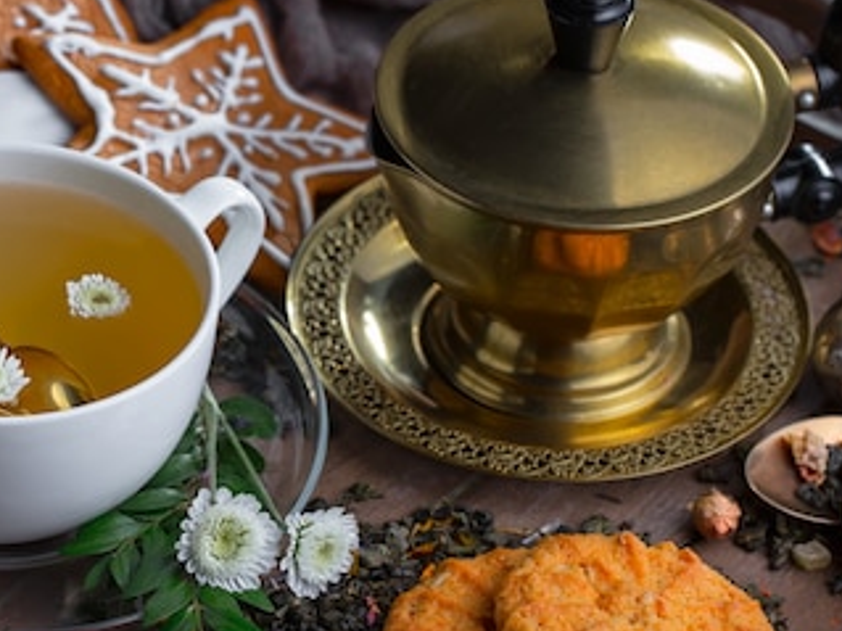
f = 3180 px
Query: i need the depth for the gingerbread star cookie at 207,117
Measure in cm. Leave out the unit.
Result: 83.3
Query: Depth of the white teacup from the viewer? Measure in cm. Leave out the unit.
Result: 67.0
Query: I'd like to know the distance between the gingerbread star cookie at 207,117 and the spot at pixel 175,518. Measure in cm. Leave out the unit.
Result: 15.6
Query: How far is the teapot lid from me, looking through this camera? Measure in cm. Leave out the unit.
Result: 71.7
Query: Estimate the distance between the camera and the spot at pixel 518,151. Measure in cm. Leave out the unit.
Result: 71.5
Query: Is the spot at pixel 175,518 nearer than 110 centimeters to the camera or not? True or false?
Result: true
